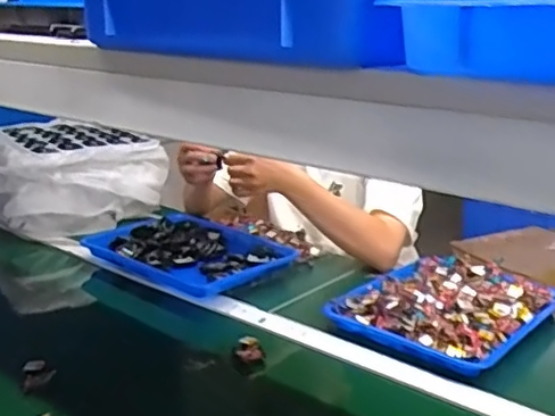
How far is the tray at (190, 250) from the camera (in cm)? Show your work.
Edges: (81, 240), (299, 254)
Actual span ≈ 38.5 cm
Apparent span = √((299 − 81)² + (254 − 240)²) = 218 px
Focal length ≈ 680 px
Distance = focal length × actual span ÷ apparent span = 680 × 38.5 ÷ 218 = 120.1 cm
